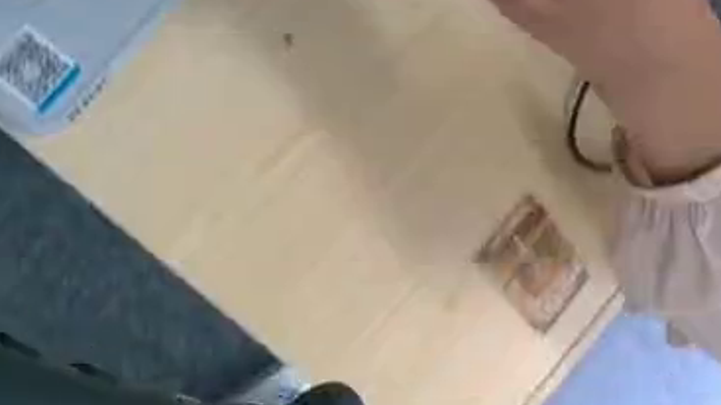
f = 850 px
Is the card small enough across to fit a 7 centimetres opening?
Yes
